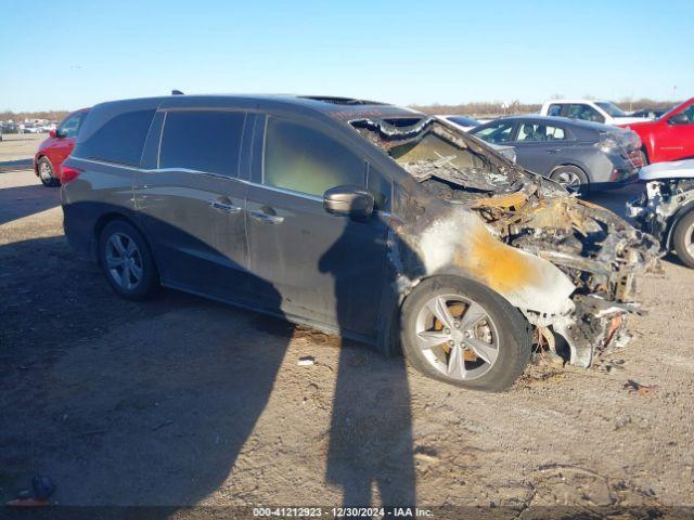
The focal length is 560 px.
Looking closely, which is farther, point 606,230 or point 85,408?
point 606,230

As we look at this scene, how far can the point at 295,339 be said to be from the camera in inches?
178

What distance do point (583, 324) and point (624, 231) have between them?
1189 millimetres

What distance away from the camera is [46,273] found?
632 cm

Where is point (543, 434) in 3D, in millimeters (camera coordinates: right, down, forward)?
(1133, 1008, 3207)

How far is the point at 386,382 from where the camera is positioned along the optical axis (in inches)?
149

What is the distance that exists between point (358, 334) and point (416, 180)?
3.83ft

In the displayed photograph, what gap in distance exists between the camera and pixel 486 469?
2.90m

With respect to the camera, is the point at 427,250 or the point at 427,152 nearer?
the point at 427,250

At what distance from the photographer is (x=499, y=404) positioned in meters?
3.52

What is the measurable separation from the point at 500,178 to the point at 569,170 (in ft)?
19.2

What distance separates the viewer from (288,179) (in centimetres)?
417

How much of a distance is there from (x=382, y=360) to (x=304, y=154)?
163 centimetres

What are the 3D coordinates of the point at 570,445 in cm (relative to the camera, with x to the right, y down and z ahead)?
(125, 104, 311)

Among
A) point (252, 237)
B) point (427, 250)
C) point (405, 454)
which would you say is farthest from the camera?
point (252, 237)

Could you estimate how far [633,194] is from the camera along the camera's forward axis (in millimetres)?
11344

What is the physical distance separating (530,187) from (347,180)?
5.37 feet

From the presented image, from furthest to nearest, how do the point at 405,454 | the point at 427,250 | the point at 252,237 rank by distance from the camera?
the point at 252,237, the point at 427,250, the point at 405,454

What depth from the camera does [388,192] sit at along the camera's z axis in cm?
377

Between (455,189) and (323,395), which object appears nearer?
(323,395)

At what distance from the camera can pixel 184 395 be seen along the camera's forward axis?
3.66 meters

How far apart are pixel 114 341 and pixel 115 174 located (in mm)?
1639

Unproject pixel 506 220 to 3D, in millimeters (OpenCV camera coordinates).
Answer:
(1166, -289, 4062)
